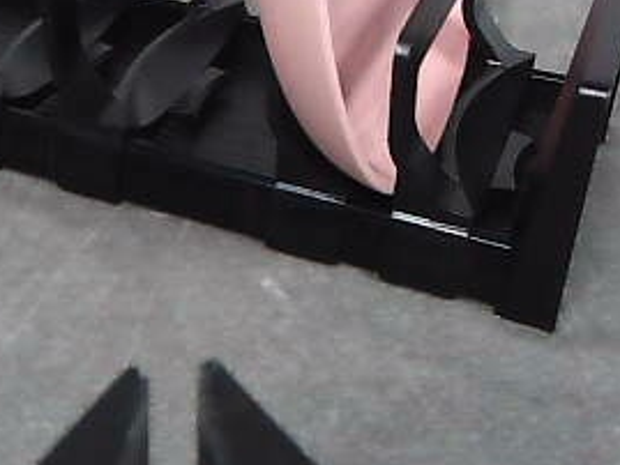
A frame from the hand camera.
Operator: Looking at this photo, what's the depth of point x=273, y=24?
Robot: 25.5 centimeters.
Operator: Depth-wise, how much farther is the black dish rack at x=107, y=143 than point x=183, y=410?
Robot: 5.7 centimeters.
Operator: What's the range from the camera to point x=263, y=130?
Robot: 36.9 centimeters.
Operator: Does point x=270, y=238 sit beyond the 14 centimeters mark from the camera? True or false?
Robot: True.
